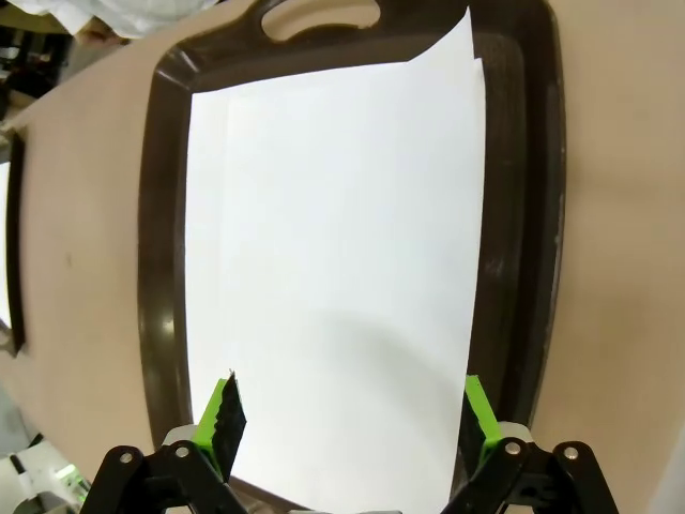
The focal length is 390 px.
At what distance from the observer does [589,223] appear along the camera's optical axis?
17.0 centimetres

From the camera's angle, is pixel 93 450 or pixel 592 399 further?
pixel 93 450

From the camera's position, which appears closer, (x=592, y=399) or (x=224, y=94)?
(x=592, y=399)

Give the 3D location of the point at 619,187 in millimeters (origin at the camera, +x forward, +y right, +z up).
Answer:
(161, 141, 40)

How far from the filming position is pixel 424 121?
0.641 ft

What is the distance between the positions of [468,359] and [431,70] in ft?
0.522

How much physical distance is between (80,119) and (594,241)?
50.5 cm

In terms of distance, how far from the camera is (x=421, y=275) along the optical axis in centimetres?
20.5

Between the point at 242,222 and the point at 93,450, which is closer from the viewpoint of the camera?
the point at 242,222

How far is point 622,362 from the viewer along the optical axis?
16.4 cm

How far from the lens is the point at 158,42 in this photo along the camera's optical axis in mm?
291

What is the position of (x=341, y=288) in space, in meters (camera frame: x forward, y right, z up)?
(0.225, -0.002, -0.013)

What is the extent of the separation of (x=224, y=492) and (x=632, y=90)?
9.65 inches

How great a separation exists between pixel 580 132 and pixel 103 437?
570 millimetres

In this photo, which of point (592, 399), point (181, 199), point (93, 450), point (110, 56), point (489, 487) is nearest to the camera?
point (489, 487)

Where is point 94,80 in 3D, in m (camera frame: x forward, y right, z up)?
(0.343, -0.289, 0.214)

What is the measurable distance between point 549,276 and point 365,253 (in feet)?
0.331

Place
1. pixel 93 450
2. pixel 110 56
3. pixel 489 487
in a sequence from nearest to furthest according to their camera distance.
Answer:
1. pixel 489 487
2. pixel 110 56
3. pixel 93 450

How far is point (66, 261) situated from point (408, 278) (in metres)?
0.413

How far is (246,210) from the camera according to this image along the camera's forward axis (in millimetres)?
250

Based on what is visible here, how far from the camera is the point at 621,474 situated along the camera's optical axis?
0.523 ft

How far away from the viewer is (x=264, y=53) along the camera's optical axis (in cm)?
23.3

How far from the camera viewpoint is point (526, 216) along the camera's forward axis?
6.98 inches
